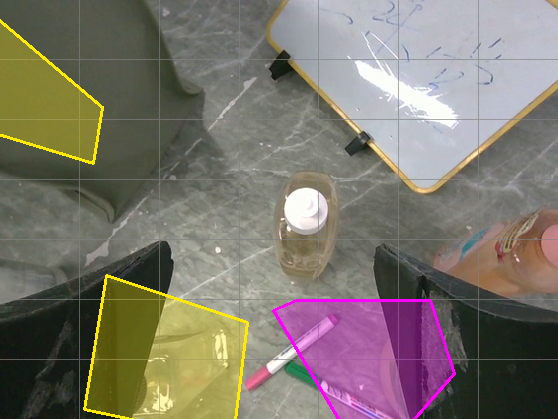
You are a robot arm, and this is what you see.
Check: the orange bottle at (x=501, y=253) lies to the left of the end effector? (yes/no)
No
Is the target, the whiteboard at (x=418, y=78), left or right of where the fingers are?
right
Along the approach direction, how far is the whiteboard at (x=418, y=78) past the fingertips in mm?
265
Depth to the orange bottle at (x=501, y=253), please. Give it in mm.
252
